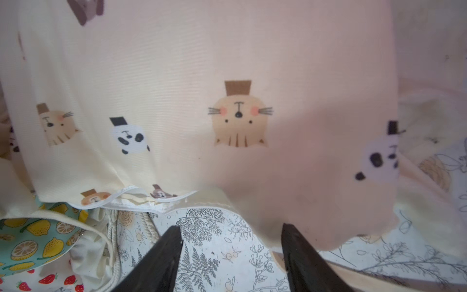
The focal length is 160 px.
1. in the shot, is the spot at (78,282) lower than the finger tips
Yes.
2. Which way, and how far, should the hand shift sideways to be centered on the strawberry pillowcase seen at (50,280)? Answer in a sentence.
The TCP must translate sideways to align with the strawberry pillowcase seen at (50,280), by 27.9 centimeters to the left.
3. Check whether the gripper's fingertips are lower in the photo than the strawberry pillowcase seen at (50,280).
No.
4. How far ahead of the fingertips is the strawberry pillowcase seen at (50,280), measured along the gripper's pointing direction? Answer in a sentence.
The gripper's remaining advance to be level with the strawberry pillowcase seen at (50,280) is 7.3 centimeters.
